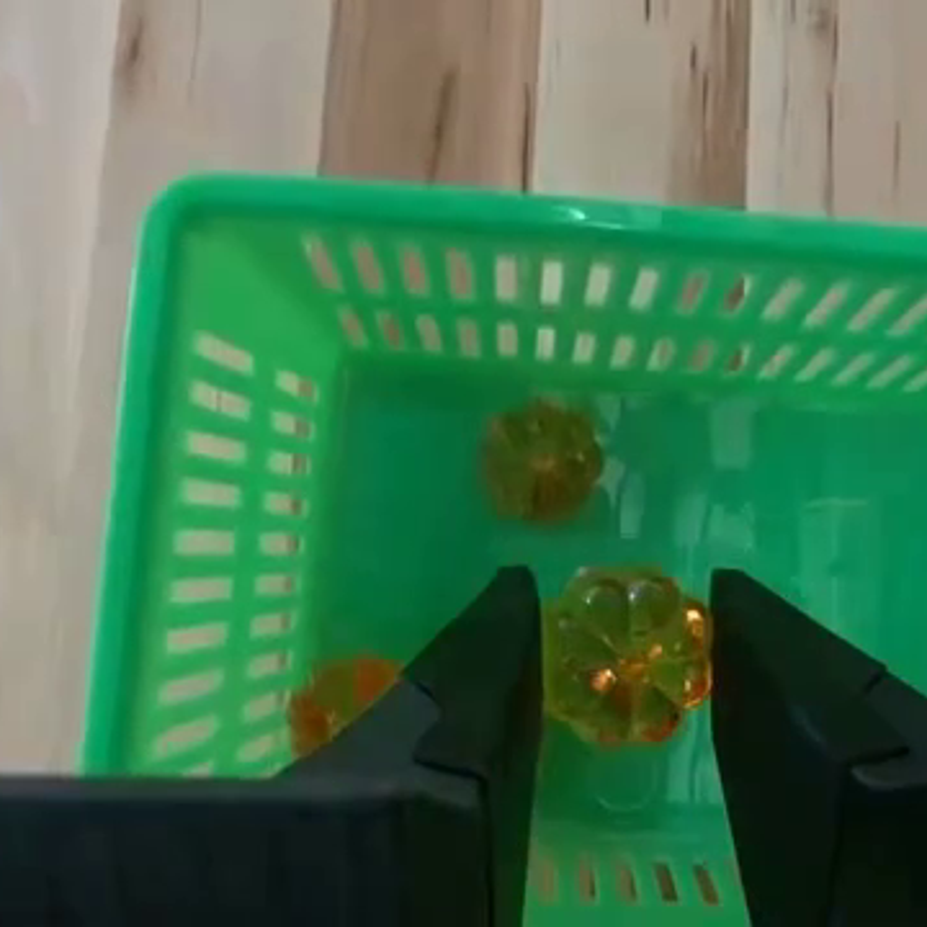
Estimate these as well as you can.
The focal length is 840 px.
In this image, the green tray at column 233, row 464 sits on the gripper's left.
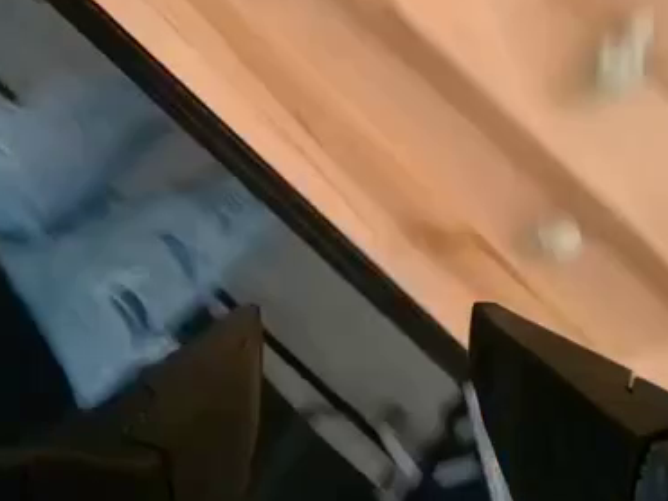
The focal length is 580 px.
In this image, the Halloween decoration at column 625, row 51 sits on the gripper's right.
